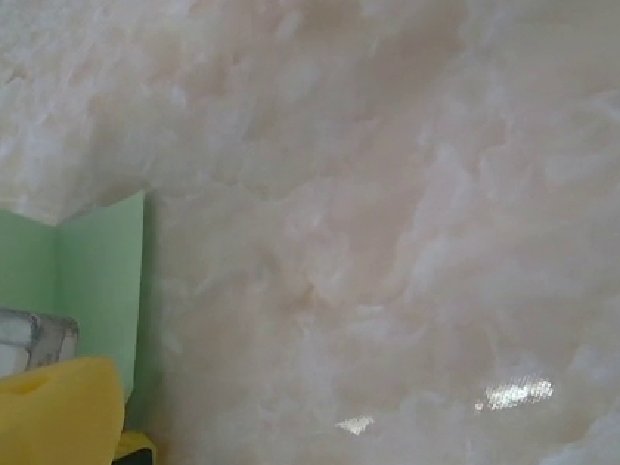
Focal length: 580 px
distance, fingertips to the paper @ <77, 269>: 29.0 centimetres
